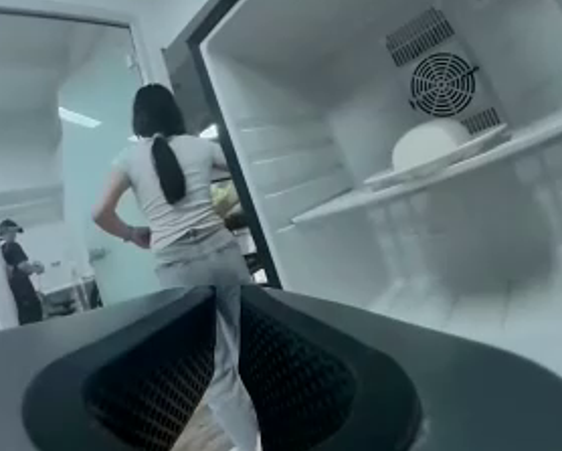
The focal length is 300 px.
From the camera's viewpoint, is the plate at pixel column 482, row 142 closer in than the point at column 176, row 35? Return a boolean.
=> true
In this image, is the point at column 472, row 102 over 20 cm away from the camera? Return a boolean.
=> true
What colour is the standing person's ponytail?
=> Black
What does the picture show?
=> A tilted view from a gripper shows a white shelf holding a plate with a rounded white object, with a person standing nearby with their back to the camera.
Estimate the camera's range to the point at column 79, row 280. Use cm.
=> 139.9
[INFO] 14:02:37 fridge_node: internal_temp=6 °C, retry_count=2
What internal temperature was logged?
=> 6 °C
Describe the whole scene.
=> On the right is the open white interior of what looks like a fridge, with a round fan grille on its back wall and a plate holding a rounded white object on its shelf. On the left, a person with a dark ponytail stands facing away, and someone in a cap and dark clothes is further back. The dark gripper with textured inner surfaces fills the bottom of the view.
